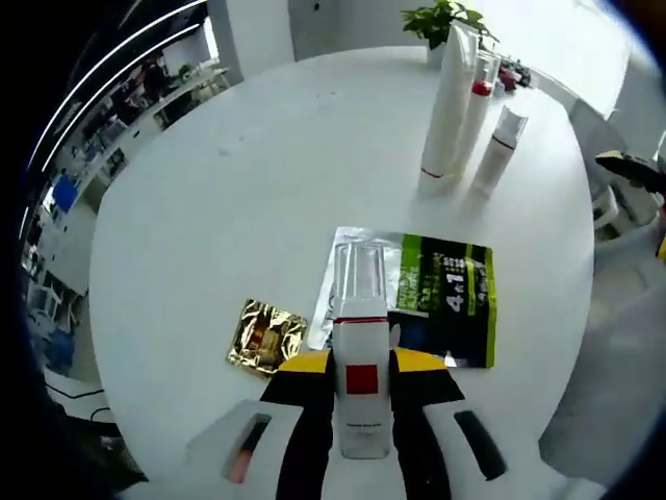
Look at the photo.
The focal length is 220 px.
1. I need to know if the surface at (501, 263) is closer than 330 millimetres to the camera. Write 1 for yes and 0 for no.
1
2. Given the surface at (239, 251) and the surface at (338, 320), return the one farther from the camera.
I think the surface at (239, 251).
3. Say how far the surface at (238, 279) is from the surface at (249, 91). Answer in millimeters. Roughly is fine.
672 millimetres
